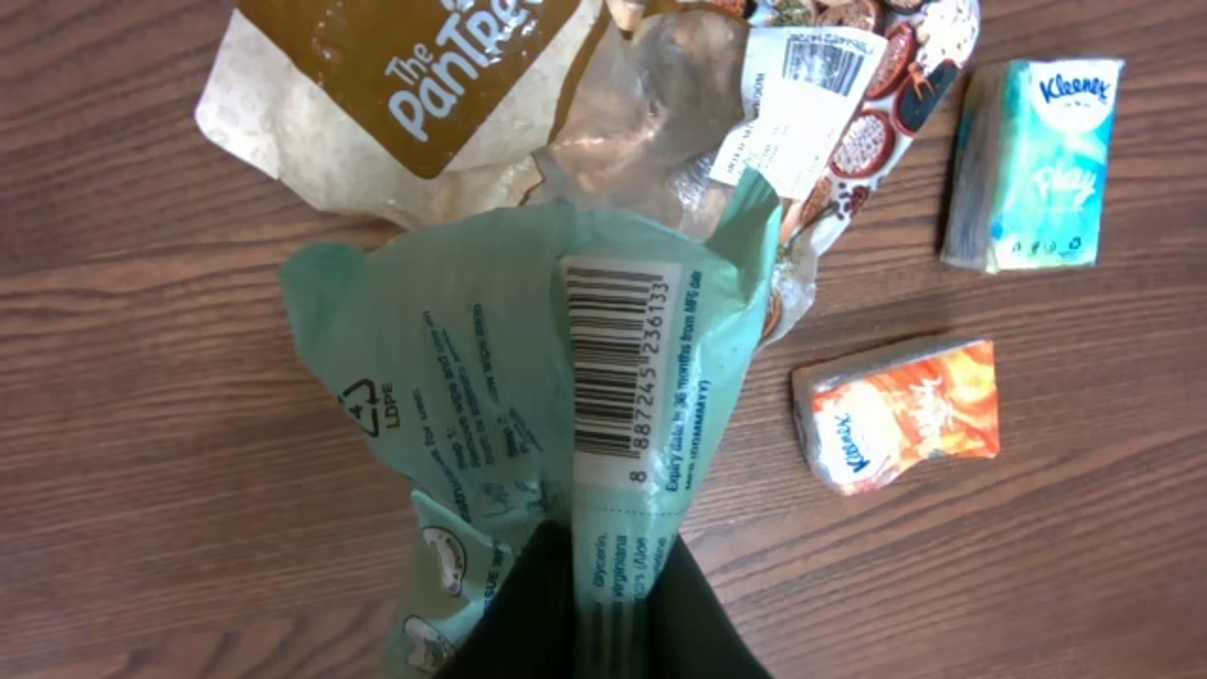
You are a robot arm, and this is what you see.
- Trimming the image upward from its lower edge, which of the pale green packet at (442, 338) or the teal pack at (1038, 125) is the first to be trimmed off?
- The pale green packet
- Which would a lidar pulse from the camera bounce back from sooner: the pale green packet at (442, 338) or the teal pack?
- The pale green packet
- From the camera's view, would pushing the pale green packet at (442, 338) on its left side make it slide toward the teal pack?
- Yes
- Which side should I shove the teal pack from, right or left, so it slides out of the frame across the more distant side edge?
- Right
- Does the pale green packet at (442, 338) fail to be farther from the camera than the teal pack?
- Yes
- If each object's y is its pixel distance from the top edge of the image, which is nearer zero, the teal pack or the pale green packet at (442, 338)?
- The teal pack
